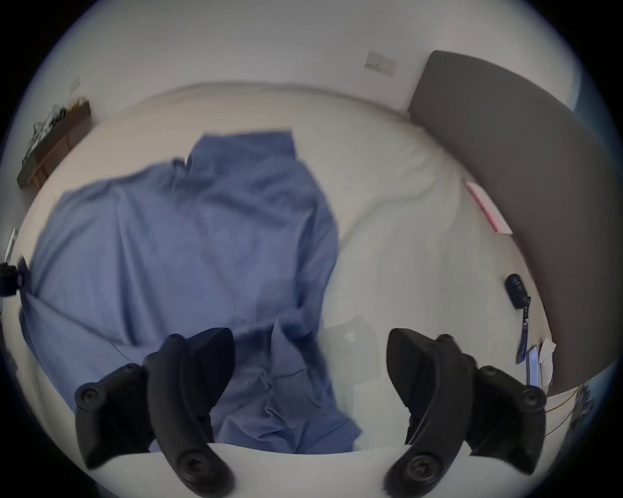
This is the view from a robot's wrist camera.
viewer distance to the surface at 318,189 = 8.8 in
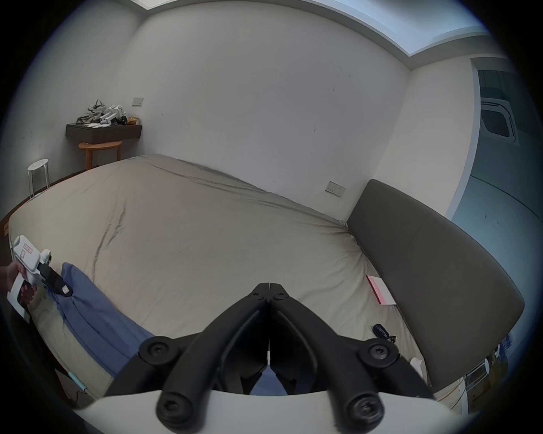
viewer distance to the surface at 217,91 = 40.2 in
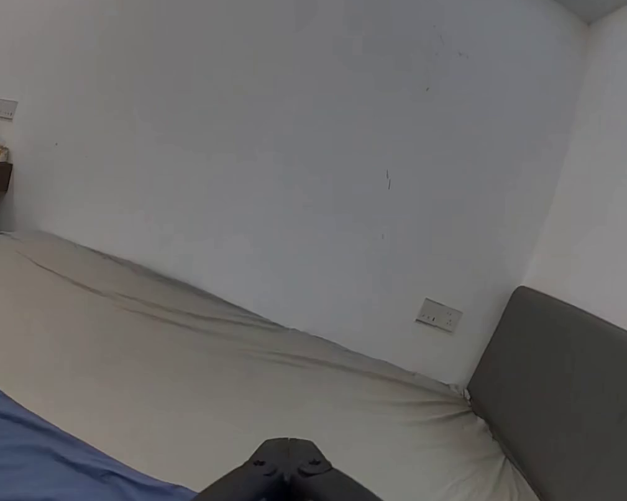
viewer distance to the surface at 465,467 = 29.8 in
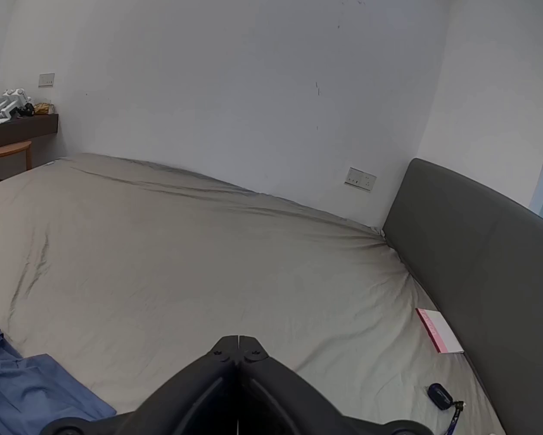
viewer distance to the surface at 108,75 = 43.4 in
